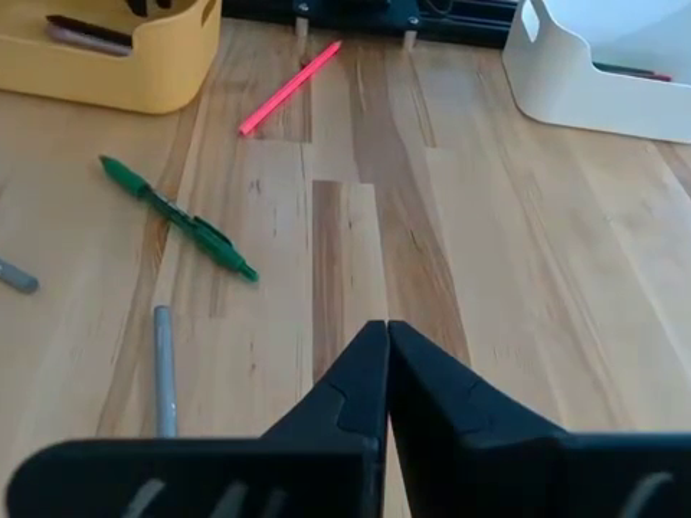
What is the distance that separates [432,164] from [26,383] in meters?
0.290

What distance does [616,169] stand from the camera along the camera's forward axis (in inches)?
15.24

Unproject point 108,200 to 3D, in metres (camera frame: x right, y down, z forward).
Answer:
(-0.149, -0.037, 0.291)

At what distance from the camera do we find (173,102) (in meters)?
0.339

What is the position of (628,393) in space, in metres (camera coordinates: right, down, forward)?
(0.159, 0.076, 0.259)

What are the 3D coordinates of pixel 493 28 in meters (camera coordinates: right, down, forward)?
(0.152, -0.239, 0.477)

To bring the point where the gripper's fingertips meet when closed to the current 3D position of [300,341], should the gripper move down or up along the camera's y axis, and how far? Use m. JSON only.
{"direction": "down", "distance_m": 0.026}

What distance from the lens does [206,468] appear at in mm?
34

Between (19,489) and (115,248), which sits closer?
(19,489)

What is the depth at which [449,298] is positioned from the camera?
0.282 meters

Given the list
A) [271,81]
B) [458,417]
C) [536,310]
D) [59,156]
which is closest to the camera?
[458,417]

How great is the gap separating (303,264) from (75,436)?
0.144 meters

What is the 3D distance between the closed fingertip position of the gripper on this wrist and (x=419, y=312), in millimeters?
167

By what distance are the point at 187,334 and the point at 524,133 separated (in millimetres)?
320

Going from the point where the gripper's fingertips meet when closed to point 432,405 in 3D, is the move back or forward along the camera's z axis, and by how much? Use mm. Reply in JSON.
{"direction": "back", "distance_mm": 41}

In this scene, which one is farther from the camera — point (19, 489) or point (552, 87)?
point (552, 87)

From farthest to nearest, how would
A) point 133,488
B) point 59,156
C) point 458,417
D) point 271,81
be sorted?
point 271,81
point 59,156
point 458,417
point 133,488

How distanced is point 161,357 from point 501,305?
196mm

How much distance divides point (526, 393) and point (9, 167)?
343mm

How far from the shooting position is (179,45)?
30.5 cm

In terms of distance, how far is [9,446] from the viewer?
20.1cm

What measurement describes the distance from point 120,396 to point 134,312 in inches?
1.81

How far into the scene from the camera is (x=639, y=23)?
1.505 feet

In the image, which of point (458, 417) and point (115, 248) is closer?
point (458, 417)

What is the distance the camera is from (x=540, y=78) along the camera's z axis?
0.389m

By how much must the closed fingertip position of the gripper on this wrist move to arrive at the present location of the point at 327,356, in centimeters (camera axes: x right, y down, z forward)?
(-2.1, 3.3, 13.9)

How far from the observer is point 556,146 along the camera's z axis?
1.292 feet
